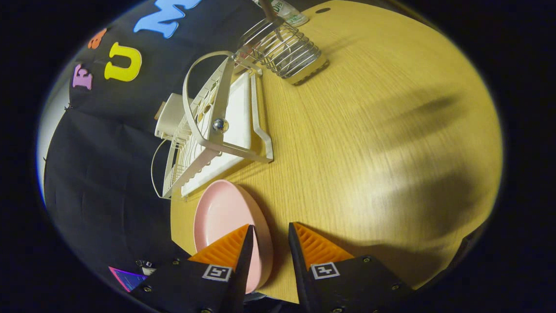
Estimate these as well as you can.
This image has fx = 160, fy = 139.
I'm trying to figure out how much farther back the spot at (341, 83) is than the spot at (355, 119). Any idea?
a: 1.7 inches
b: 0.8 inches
b: 0.8 inches
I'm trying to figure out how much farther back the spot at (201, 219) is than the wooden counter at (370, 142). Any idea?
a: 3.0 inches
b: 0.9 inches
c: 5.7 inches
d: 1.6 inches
c: 5.7 inches
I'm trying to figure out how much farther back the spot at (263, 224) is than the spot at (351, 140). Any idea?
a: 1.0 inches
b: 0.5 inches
a: 1.0 inches
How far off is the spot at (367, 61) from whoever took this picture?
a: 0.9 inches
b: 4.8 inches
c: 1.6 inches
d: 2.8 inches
b: 4.8 inches
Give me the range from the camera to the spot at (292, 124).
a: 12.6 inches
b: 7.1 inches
b: 7.1 inches
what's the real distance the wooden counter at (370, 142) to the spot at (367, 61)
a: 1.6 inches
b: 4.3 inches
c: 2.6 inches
b: 4.3 inches
